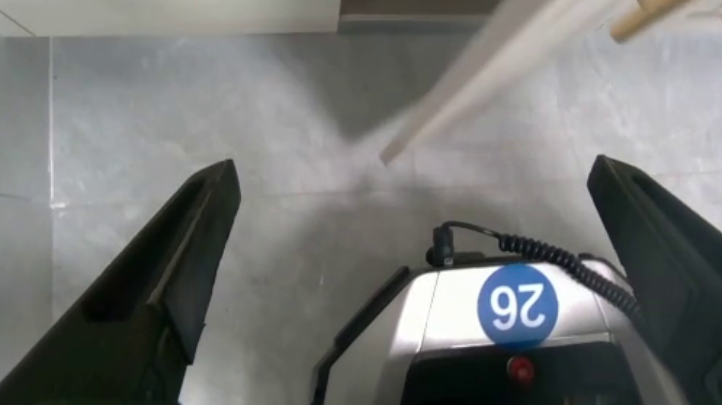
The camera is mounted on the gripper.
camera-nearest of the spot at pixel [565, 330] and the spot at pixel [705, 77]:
The spot at pixel [565, 330]
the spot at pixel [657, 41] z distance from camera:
85.9 cm
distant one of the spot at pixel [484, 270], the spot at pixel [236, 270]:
The spot at pixel [236, 270]
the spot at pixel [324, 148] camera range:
78.0 cm
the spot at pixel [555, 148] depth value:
82.7 cm
